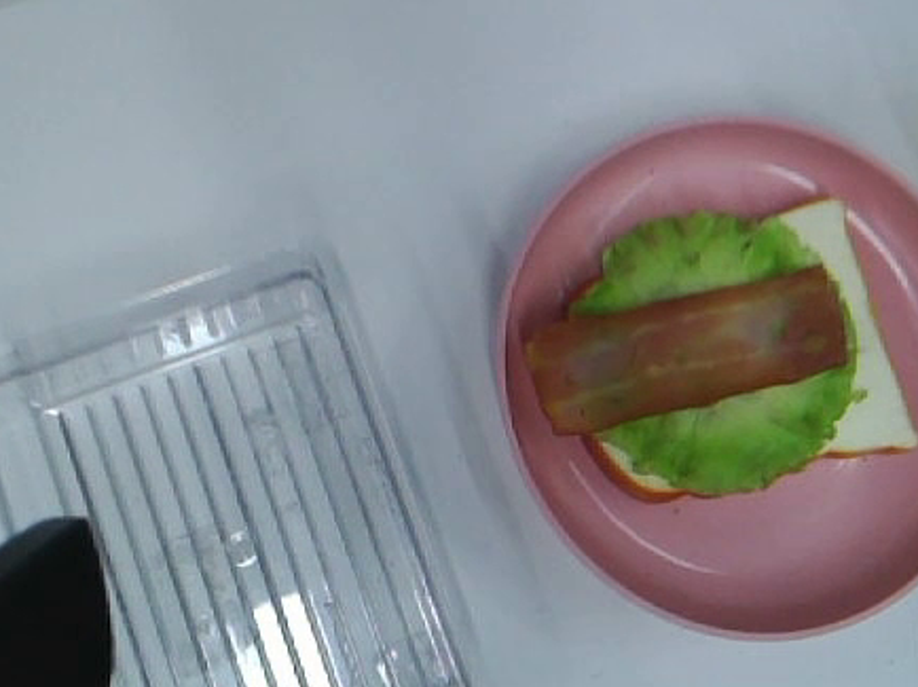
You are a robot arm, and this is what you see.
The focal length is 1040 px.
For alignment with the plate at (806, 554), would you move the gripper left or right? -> right
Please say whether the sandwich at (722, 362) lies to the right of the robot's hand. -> yes
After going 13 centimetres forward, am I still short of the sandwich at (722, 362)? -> yes
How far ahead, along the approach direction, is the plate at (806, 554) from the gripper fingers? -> 26.8 centimetres or so.
